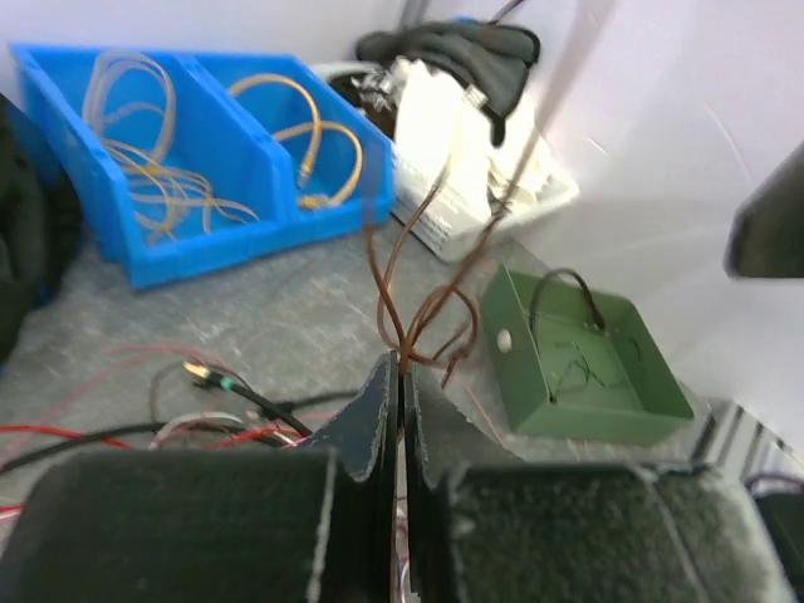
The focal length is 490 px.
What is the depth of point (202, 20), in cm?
56.6
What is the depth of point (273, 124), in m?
0.64
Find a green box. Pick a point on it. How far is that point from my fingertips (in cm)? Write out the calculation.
Where the fingertips would meet: pixel (403, 365), depth ~ 14.9 cm
Green box: pixel (584, 358), depth ~ 60.5 cm
Forward = object depth - fingertip depth = 60.5 - 14.9 = 45.6 cm
Right of the fingertips ~ 21.8 cm
Down from the fingertips ~ 4.9 cm
Distance = sqrt(forward**2 + right**2 + down**2) = sqrt(45.6**2 + 21.8**2 + 4.9**2) = 50.8 cm
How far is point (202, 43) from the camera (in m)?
0.58
